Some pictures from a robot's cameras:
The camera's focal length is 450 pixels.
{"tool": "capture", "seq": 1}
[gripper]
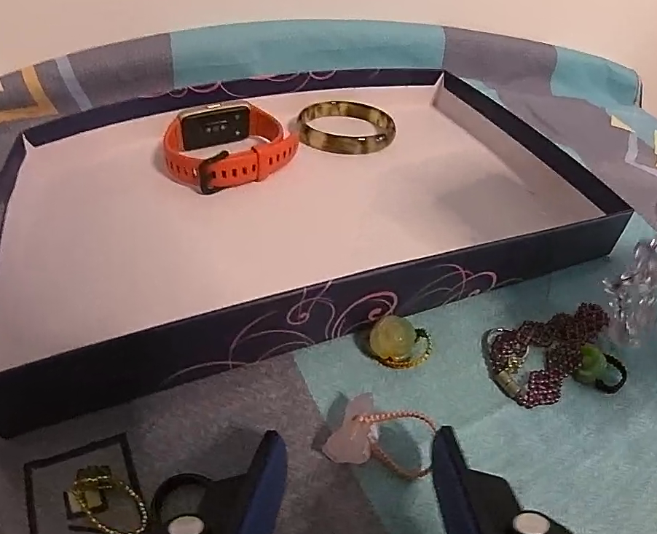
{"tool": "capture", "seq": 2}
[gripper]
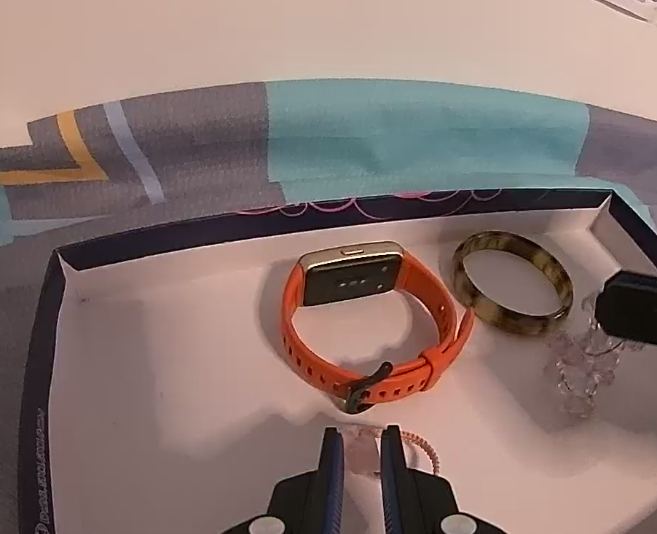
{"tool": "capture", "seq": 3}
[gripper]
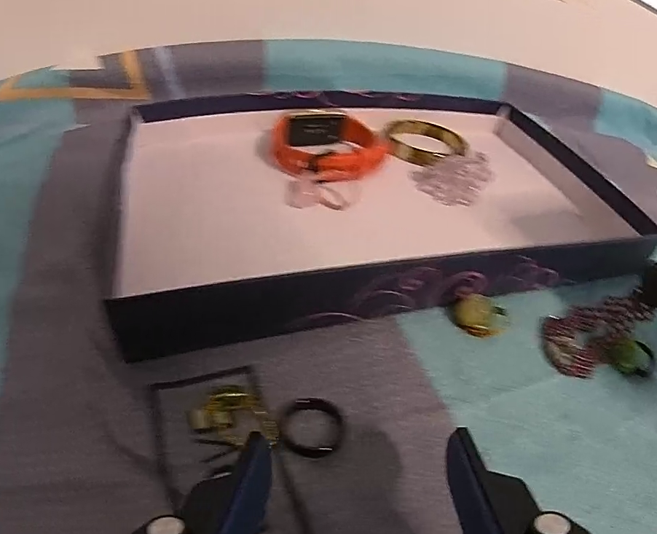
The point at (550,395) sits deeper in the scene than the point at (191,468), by 35 millimetres.
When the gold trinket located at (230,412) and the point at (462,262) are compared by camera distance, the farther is the point at (462,262).
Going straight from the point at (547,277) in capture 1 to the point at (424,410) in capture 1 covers 100 millimetres.
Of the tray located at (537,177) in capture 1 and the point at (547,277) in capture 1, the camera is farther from the tray located at (537,177) in capture 1.
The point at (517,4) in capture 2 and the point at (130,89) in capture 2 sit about 252 millimetres from each other.
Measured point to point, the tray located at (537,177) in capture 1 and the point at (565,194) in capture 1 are 24 millimetres apart.
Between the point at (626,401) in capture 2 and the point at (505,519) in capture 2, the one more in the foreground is the point at (505,519) in capture 2.
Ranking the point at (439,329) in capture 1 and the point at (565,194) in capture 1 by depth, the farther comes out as the point at (565,194) in capture 1.
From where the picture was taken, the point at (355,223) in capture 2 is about 196 millimetres away.
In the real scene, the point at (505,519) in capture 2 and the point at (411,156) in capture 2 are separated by 226 millimetres, point to point.
